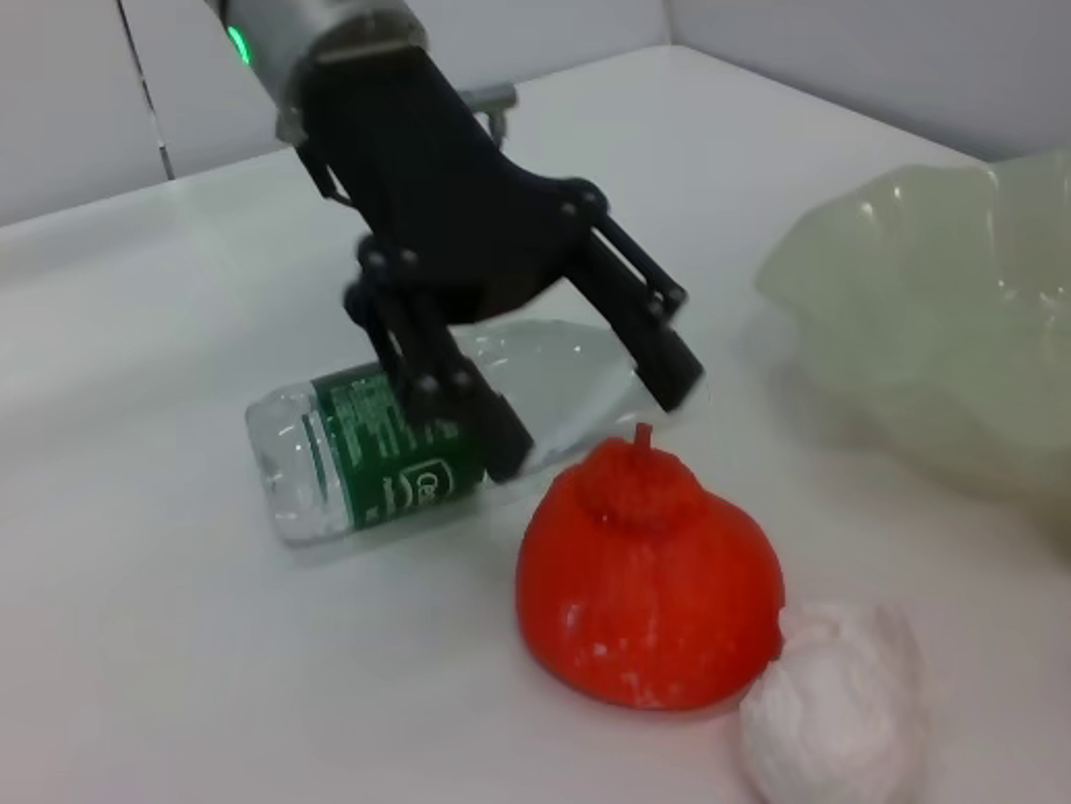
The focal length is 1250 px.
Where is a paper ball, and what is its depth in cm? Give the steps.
Pixel: (835, 707)
Edge pixels: (740, 703), (929, 703)
Size in pixels = 929 - 740 = 189 px
Physical size: about 5.2 cm
Distance = focal length * physical size / size in pixels = 1250 * 5.2 / 189 = 34.4 cm
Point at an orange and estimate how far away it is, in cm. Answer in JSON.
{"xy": [649, 583], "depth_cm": 37.5}
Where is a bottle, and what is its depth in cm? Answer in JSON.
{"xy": [382, 450], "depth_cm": 46.9}
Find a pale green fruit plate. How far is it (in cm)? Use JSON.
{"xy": [939, 309], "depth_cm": 55.2}
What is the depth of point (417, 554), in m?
0.479
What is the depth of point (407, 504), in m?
0.482
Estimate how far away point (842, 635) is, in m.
0.353
